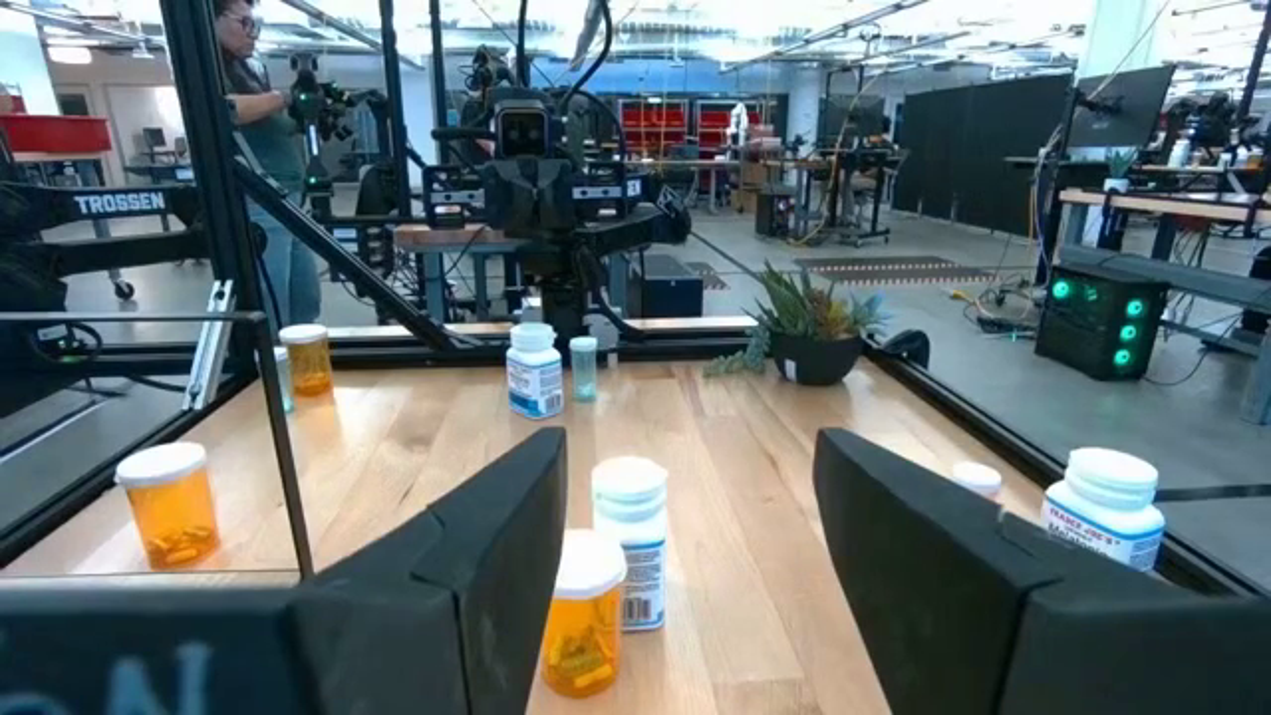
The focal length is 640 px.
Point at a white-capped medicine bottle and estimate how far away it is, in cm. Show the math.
Position in the image: (537, 388)
Edges: (507, 372), (560, 369)
Apparent size = √((560 − 507)² + (372 − 369)²) = 53 px
True size ≈ 5.2 cm
Distance = focal length × true size / apparent size = 640 × 5.2 / 53 = 62.8 cm
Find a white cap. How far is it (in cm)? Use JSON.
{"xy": [588, 574], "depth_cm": 28.8}
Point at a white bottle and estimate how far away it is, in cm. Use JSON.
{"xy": [1101, 515], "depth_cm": 34.2}
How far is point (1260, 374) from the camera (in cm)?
306.0
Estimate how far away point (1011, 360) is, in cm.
369.8
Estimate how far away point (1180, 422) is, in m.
2.903
